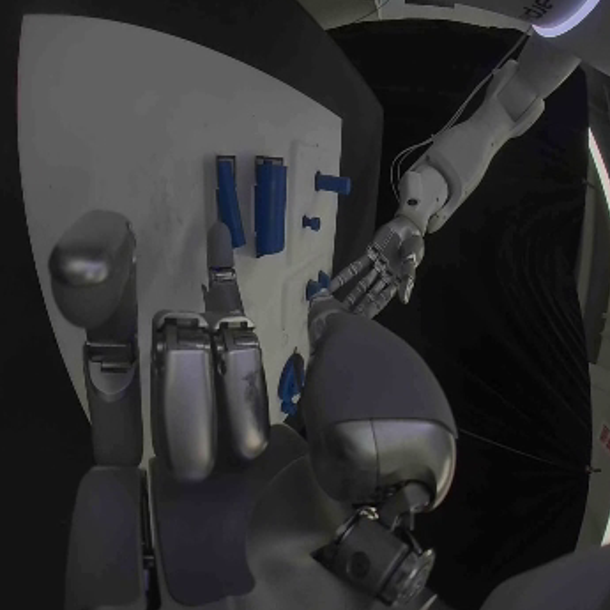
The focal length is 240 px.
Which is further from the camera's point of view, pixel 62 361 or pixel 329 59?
pixel 329 59

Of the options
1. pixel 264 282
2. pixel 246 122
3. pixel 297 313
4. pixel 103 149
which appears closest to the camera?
pixel 103 149

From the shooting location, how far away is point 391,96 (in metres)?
1.066

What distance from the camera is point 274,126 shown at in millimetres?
197

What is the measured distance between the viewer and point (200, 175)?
0.141 meters

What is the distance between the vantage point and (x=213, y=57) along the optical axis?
122mm

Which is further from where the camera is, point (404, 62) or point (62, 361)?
point (404, 62)

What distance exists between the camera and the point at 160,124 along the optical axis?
0.105 meters

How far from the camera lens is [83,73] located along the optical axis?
59 millimetres

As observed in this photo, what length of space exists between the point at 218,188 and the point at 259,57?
10.9cm

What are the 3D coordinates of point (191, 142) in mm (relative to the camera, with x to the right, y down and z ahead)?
(-71, -84, 128)

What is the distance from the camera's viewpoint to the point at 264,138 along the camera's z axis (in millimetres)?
188

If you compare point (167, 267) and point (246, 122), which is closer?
point (167, 267)

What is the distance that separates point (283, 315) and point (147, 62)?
0.247 m

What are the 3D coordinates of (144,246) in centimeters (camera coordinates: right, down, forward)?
(-9.3, -2.7, 11.6)

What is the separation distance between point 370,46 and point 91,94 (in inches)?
59.89

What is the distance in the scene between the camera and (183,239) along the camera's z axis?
0.141 meters

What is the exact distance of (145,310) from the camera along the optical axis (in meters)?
0.126

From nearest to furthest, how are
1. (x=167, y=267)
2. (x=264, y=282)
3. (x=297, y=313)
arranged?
(x=167, y=267)
(x=264, y=282)
(x=297, y=313)

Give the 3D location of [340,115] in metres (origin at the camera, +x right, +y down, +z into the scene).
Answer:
(0.062, -0.233, 0.326)

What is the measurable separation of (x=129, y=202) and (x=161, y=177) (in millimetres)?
24

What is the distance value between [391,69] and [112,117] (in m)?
1.451

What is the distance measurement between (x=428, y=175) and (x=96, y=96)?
0.463 m
